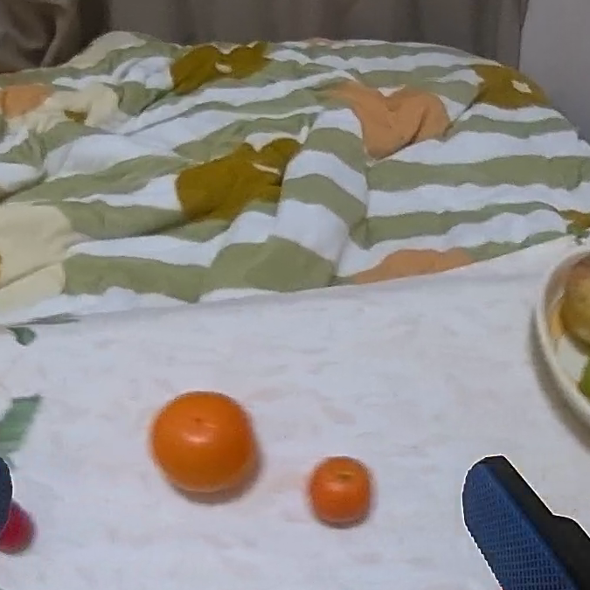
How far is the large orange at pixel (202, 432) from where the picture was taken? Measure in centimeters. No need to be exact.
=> ~28 cm
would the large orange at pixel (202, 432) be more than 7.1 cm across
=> no
